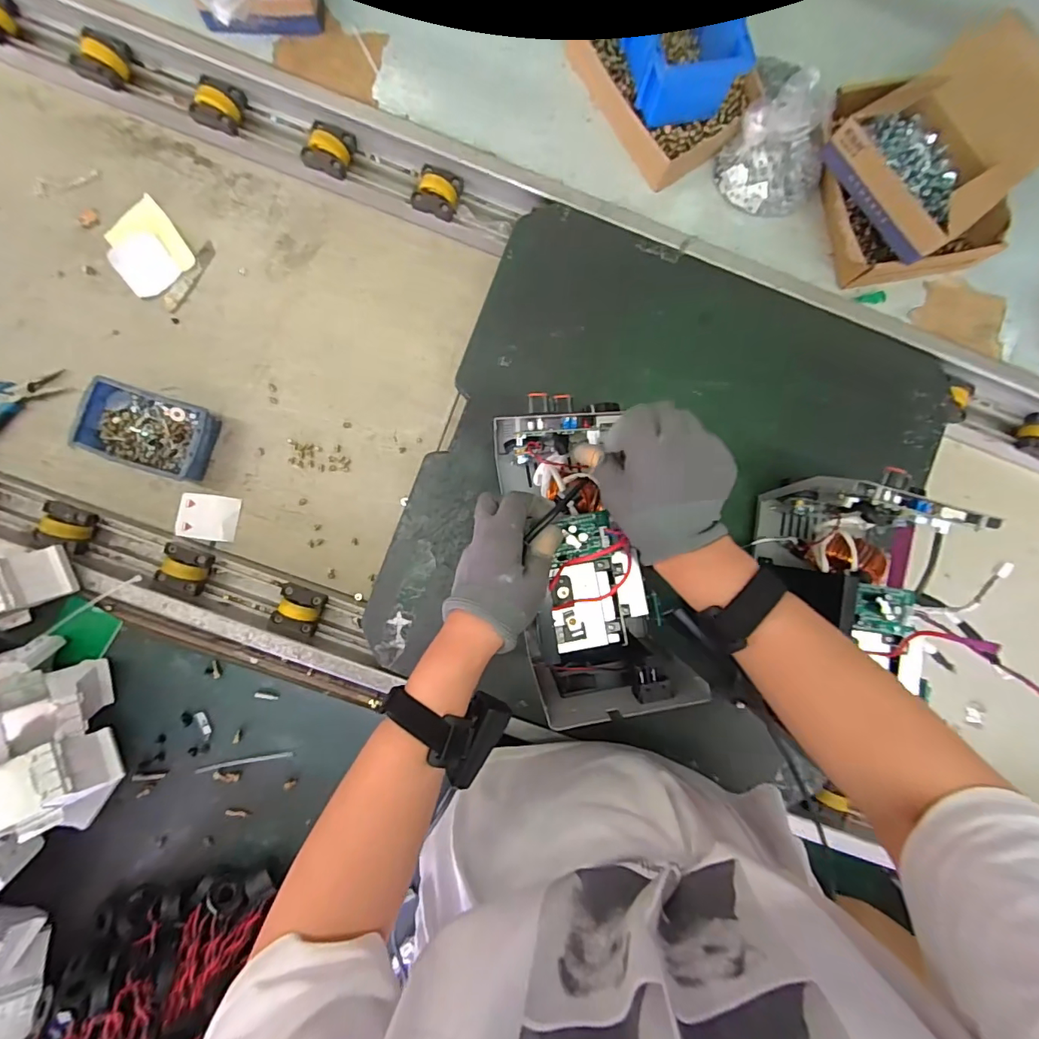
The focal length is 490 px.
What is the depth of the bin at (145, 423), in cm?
62.0
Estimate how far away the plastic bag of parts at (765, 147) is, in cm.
55.2
